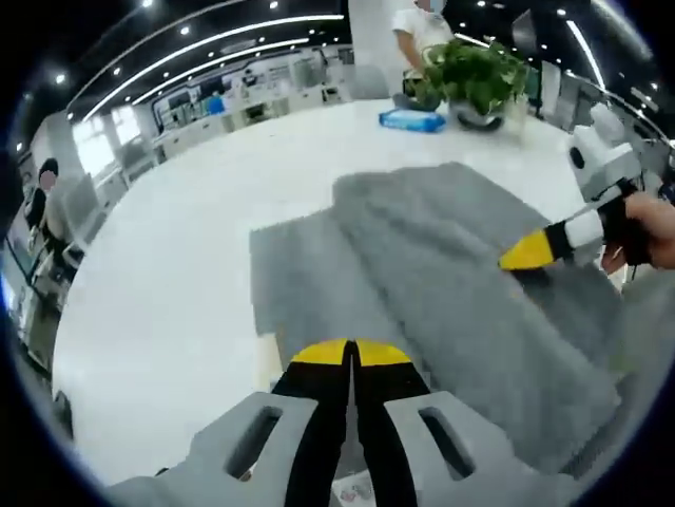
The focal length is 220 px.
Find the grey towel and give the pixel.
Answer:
(455, 275)

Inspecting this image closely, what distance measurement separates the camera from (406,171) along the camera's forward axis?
12.32 inches

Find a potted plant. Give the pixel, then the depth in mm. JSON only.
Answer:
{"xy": [475, 76], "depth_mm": 379}

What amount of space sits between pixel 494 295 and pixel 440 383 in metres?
0.077

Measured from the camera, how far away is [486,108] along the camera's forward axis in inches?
16.63

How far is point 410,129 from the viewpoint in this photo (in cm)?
50.9

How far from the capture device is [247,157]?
0.490m

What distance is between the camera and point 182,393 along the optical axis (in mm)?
119

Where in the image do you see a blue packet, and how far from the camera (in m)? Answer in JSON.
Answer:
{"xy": [412, 120], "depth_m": 0.493}

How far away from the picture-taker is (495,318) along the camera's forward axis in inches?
4.95

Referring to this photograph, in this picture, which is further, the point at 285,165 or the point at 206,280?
the point at 285,165

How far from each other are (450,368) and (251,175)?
17.09 inches

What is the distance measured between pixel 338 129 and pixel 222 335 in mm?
572

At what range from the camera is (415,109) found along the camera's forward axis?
557 mm

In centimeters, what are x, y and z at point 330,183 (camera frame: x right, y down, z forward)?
(-2.3, -9.5, 32.8)

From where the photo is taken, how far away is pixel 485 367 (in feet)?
0.340

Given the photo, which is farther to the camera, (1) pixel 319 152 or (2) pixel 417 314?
(1) pixel 319 152

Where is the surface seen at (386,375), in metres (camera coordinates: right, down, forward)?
(0.016, 0.050, 0.075)

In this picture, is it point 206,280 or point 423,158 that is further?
point 423,158

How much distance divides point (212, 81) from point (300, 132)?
18.292 ft
